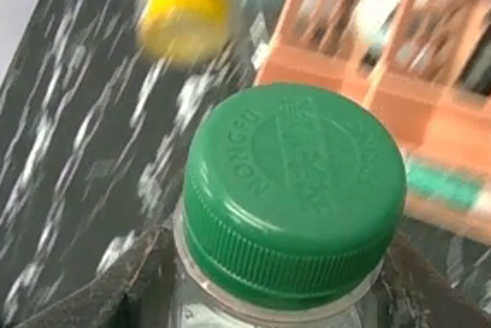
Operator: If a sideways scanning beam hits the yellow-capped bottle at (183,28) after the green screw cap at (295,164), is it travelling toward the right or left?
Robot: Left
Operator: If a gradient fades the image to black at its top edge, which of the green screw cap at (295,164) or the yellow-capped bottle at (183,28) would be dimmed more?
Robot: The yellow-capped bottle
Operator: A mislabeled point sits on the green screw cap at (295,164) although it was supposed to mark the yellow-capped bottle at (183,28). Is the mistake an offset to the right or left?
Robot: Right
